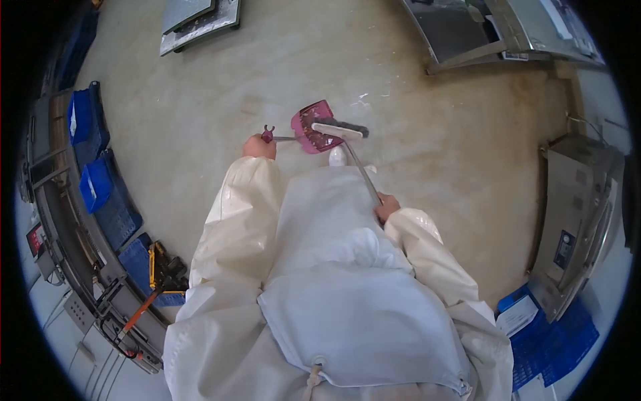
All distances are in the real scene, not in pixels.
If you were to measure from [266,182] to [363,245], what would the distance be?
21.3 cm

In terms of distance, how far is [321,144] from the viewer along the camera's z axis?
113.9cm

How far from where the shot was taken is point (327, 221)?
432 mm

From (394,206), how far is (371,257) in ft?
0.718

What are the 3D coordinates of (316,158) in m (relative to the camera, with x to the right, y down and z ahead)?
(-0.054, -0.237, 1.088)

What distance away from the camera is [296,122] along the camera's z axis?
1.027 meters

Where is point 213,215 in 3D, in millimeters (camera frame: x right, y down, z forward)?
(-213, 23, 344)

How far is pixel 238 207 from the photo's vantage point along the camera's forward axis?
335mm

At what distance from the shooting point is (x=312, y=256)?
0.344 meters

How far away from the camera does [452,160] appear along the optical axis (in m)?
1.120

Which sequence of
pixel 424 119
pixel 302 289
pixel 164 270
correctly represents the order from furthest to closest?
pixel 164 270
pixel 424 119
pixel 302 289

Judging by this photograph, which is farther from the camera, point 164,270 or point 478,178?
point 164,270

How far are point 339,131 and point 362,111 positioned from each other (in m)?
0.208

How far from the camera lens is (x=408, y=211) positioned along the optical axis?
44.0 cm

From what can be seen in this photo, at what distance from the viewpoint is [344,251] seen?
1.143ft

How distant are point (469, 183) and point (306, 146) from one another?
1086 mm

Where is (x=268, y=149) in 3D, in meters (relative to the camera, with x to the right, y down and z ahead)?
(-0.131, -0.122, 0.442)

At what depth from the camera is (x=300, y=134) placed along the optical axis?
105.4 centimetres

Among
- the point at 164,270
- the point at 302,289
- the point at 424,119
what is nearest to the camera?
the point at 302,289

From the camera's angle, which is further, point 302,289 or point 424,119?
point 424,119

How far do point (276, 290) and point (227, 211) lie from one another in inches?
6.93

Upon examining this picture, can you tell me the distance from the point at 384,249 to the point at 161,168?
5.419 feet
